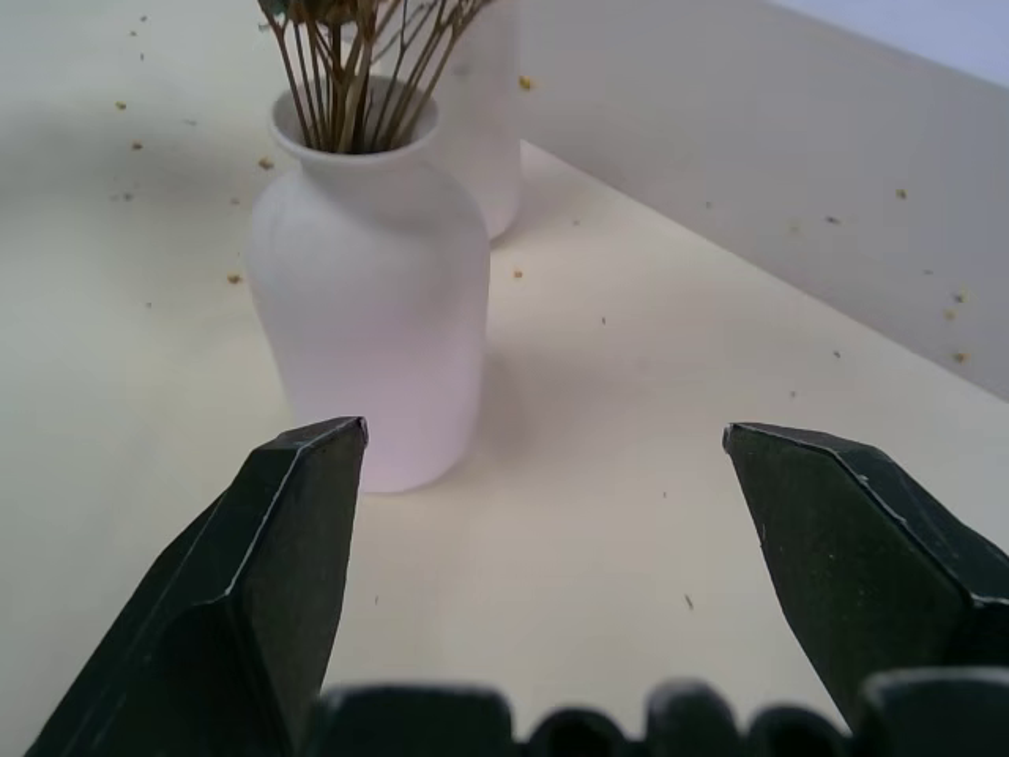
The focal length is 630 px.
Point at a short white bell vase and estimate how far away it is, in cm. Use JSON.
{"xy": [369, 251], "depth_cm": 18.0}
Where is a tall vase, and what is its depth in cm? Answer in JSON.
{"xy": [478, 74], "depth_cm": 28.0}
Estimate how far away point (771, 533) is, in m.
0.09
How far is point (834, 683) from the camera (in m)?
0.07
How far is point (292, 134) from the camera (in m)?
0.18
